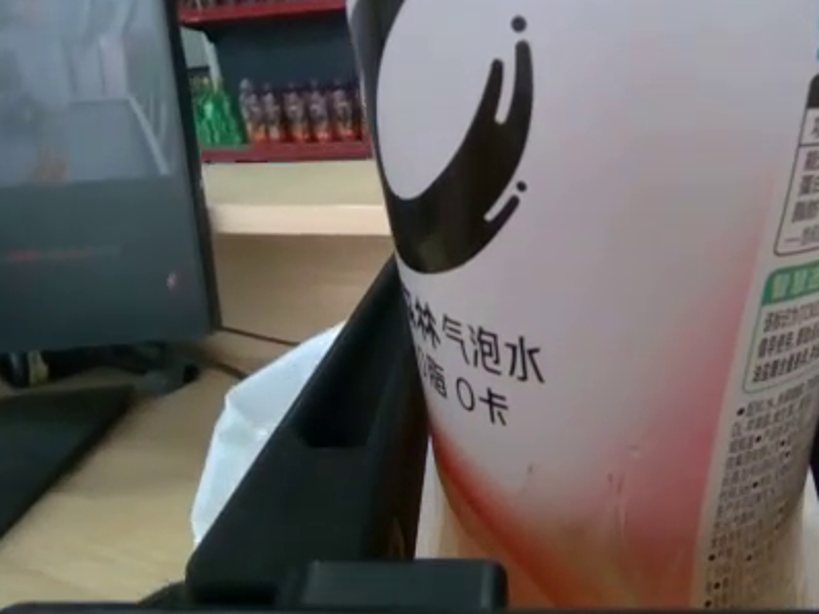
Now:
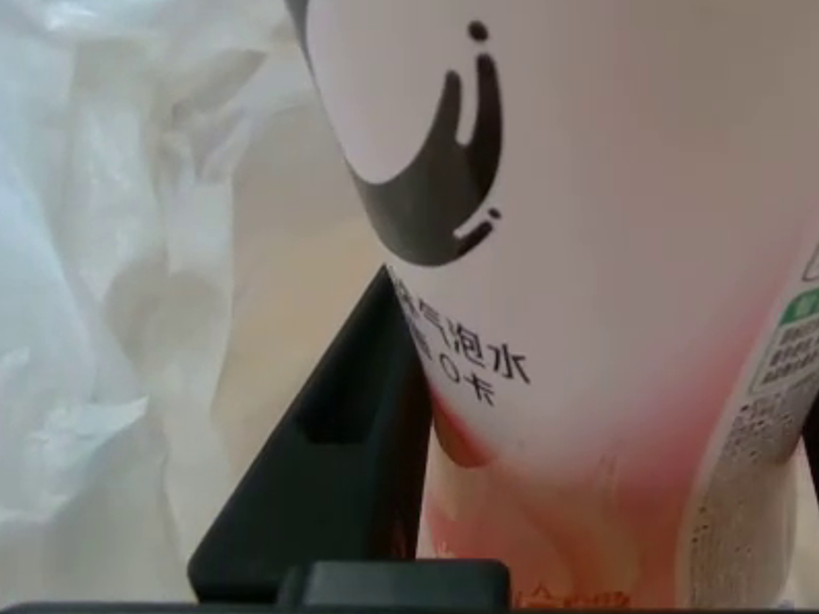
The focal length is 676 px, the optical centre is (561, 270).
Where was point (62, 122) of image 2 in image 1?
hidden
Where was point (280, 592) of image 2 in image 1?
on the gripper
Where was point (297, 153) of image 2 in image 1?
hidden
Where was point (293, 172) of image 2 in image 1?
hidden
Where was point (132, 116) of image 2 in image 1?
hidden
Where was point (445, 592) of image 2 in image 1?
on the gripper
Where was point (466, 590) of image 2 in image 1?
on the gripper
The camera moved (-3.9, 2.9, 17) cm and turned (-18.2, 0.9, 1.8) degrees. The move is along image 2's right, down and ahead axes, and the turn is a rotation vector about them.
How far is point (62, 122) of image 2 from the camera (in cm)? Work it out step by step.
Same point in image 1: hidden, so can't triangulate
Depth by eye: about 10.3 cm
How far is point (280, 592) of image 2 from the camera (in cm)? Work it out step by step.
Same point in image 1: it moves with the camera, so can't triangulate
Depth by eye: about 6.3 cm
